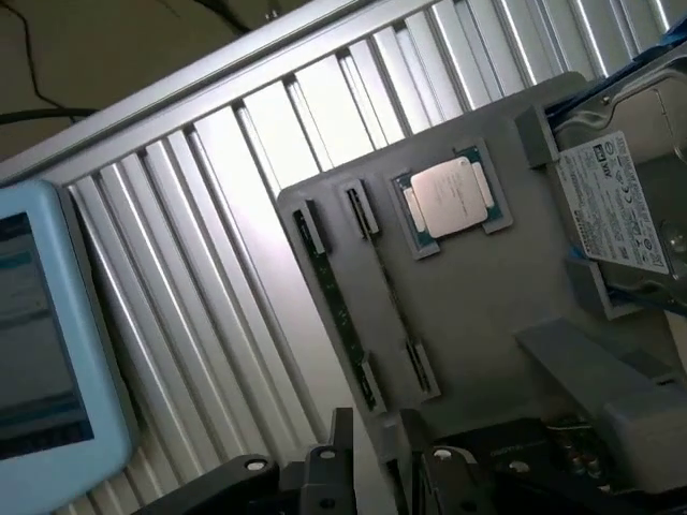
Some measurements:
Question: which one is more distant the silver-capped processor chip at x=446, y=200 or the slatted tabletop at x=216, y=216
Answer: the slatted tabletop

Question: which one is more distant point x=406, y=190 or point x=128, y=165
Answer: point x=128, y=165

Question: Between the silver-capped processor chip at x=446, y=200 and the grey holder at x=482, y=310, how far is it (meters)? Round it.
Answer: 0.08 metres

Question: how far away is the ram at x=337, y=306 from the camera in this shot
[meters] Round it.
Answer: 0.27 metres

Question: Estimate the camera's range to the grey holder at x=482, y=310. [meters] Round it.
Answer: 0.28 metres

Question: Distance between the slatted tabletop at x=216, y=216 and the ram at x=337, y=306 please
[meters] Round it.
Answer: 0.11 metres

Question: How much greater is the camera distance to point x=590, y=227 than to point x=661, y=89 (meters)? Round it.
Answer: 0.09 metres

Question: At what distance from the camera does point x=408, y=195 appear (meters)? Round it.
Answer: 0.26 metres

